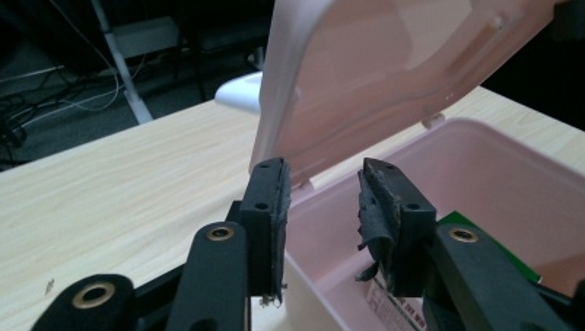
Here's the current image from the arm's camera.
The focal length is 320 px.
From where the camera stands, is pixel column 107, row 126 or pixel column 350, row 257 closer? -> Pixel column 350, row 257
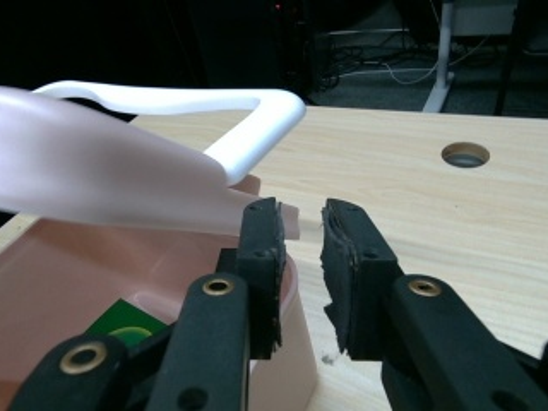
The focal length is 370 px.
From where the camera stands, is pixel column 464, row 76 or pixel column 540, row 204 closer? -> Pixel column 540, row 204
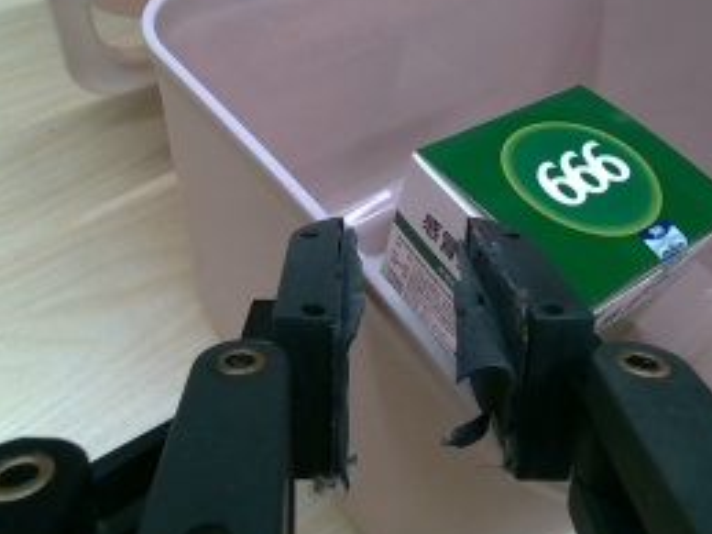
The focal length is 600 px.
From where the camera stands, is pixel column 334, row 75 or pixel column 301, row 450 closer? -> Pixel column 301, row 450
